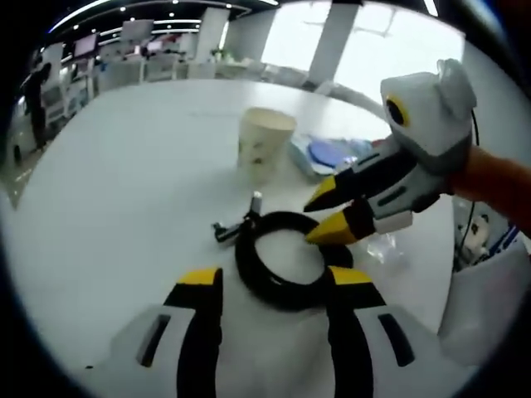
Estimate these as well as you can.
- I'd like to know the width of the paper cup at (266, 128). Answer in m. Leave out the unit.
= 0.049
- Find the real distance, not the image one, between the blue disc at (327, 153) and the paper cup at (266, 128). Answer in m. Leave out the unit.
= 0.185
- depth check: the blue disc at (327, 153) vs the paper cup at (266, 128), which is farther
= blue disc
